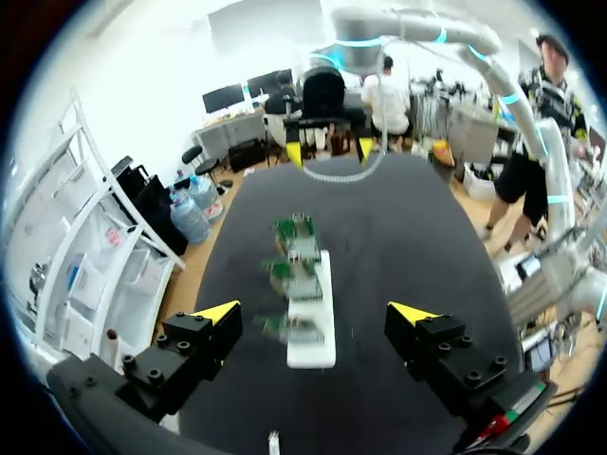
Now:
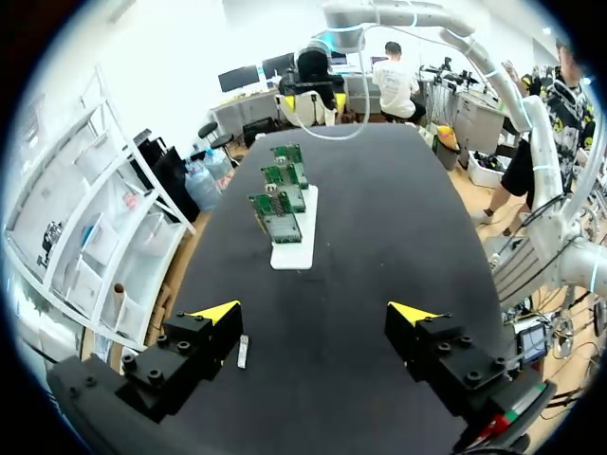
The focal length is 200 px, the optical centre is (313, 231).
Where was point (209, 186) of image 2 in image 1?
[195, 217]
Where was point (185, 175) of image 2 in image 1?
[170, 206]
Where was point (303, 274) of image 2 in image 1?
[328, 373]
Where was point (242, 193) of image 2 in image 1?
[235, 257]
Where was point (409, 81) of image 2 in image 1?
[403, 96]
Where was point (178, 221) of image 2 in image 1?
[166, 255]
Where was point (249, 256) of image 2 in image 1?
[258, 350]
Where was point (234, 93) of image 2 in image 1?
[219, 114]
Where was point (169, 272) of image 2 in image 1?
[161, 310]
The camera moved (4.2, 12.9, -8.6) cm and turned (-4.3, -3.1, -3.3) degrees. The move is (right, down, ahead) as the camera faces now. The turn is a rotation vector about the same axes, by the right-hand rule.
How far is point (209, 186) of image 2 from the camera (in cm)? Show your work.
In image 1: (195, 217)
Lens distortion: too large to triangulate
Estimated depth: about 160.9 cm
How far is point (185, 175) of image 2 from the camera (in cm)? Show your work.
In image 1: (170, 206)
Lens distortion: too large to triangulate
Estimated depth: about 155.5 cm
